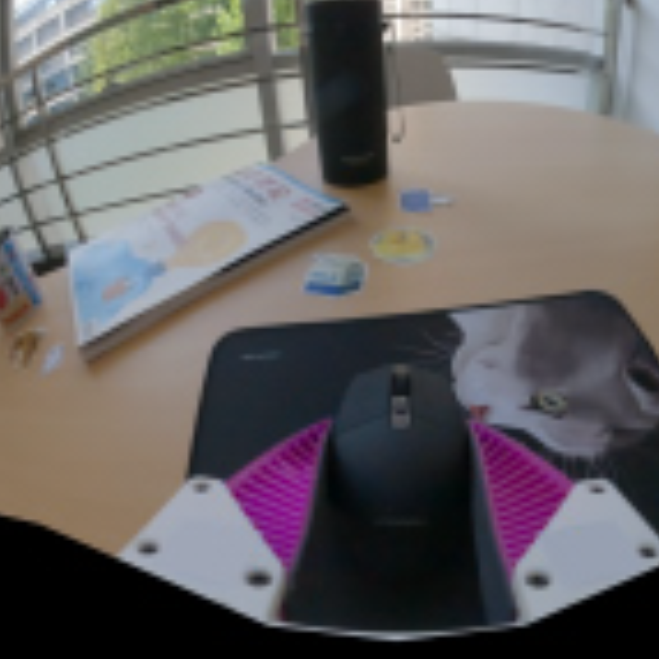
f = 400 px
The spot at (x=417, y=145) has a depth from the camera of 50.6 cm.
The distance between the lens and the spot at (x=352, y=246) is 34.5 cm.
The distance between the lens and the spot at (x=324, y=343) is 26.8 cm.
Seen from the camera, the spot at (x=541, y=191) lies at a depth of 38.0 cm.
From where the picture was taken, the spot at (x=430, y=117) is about 59.5 cm away.
